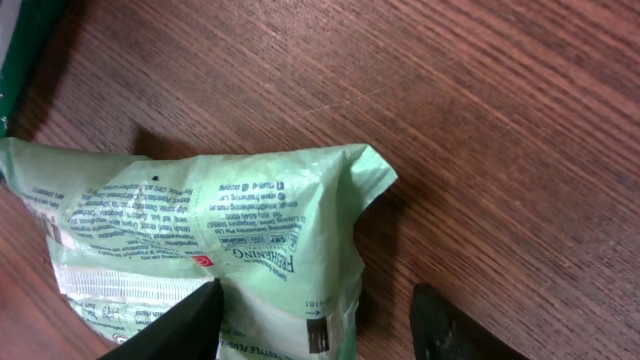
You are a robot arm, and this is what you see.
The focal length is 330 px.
In this wrist-cam shot, is the wipes packet at (161,225) on the left or the right side of the fingers?
=> left
In the camera on the hand, the wipes packet at (161,225) is how much up or down from the gripper center line? Roughly is fine.
=> up: 0.03 m
How much space is there between your fingertips and the barcode at (316,324)? Roughly is fine.
=> 0.02 m
